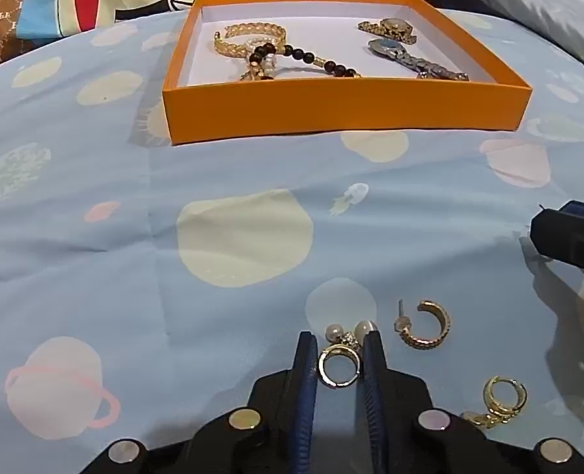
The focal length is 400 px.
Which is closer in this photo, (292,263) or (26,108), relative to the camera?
(292,263)

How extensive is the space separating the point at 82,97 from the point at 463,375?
278 millimetres

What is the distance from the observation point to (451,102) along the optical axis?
0.196 meters

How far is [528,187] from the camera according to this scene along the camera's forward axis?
0.589 ft

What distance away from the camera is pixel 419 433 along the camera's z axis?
7.1 cm

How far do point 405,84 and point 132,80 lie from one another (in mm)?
186

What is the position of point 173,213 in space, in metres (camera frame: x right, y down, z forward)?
(-0.051, -0.010, 0.168)

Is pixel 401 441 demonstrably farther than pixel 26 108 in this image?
No

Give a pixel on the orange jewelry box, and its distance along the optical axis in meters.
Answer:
(345, 113), 0.197 meters

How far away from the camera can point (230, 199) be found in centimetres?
17.3

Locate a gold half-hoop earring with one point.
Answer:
[427,328]

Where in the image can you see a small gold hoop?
(498, 399)

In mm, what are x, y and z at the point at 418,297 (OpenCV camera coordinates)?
(46, 22, 140)

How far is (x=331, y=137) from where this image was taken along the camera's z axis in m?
0.202

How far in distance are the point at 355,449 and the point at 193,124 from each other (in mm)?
161

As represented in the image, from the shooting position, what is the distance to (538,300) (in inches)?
5.35

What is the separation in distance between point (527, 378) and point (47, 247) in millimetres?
202

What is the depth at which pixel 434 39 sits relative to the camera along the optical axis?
11.83 inches

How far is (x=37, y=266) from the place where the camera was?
15.0 centimetres

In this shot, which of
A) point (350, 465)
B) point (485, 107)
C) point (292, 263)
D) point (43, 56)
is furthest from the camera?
point (43, 56)
